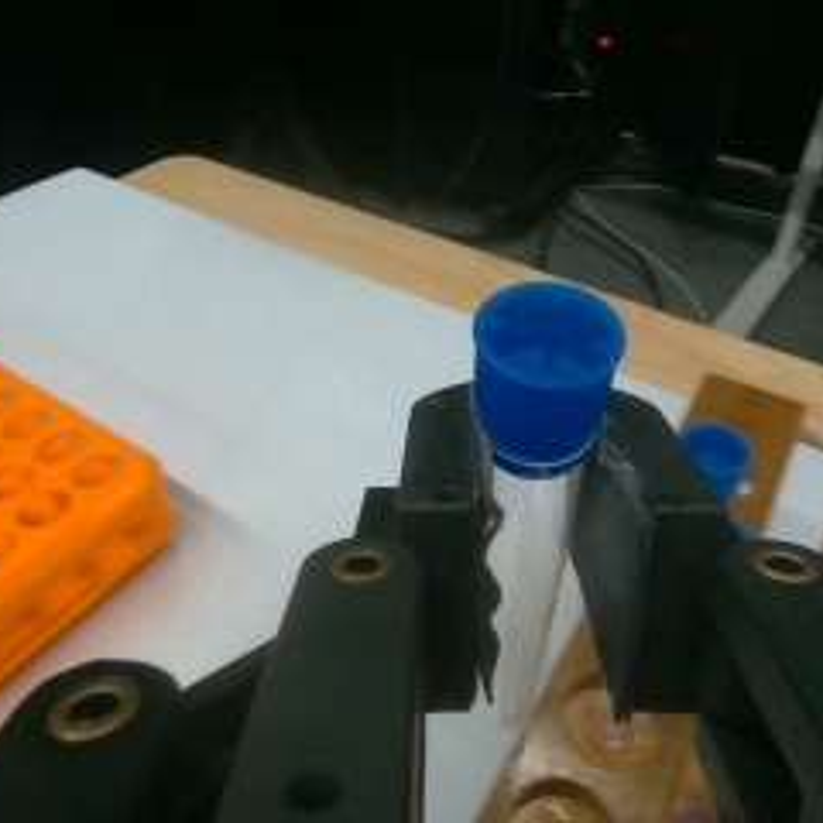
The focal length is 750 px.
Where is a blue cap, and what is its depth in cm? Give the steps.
Position in the image: (550, 334)
Opposite edges: (550, 282), (550, 474)
Span in the image = 474 − 282 = 192 px
Physical span ≈ 2.0 cm
Distance from the camera = focal length × physical span ÷ span in the image = 750 × 2.0 ÷ 192 = 7.8 cm
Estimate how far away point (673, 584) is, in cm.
7.4
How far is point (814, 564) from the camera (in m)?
0.070
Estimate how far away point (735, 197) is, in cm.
191.8
